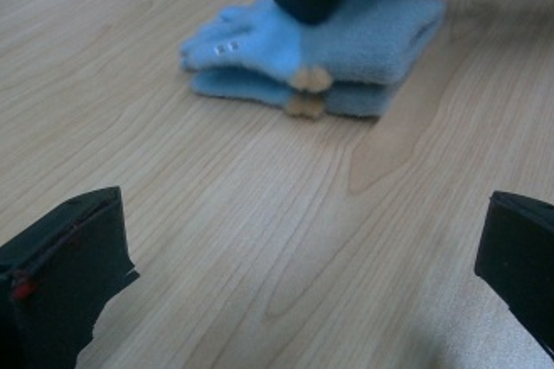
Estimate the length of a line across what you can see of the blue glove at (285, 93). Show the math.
Physical span ≈ 10.2 cm
Edges: (192, 83), (386, 105)
Span in the image = √((386 - 192)² + (105 - 83)²) = 195 px
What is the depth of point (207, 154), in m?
0.169
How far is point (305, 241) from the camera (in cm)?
13.4
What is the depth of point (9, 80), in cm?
23.5
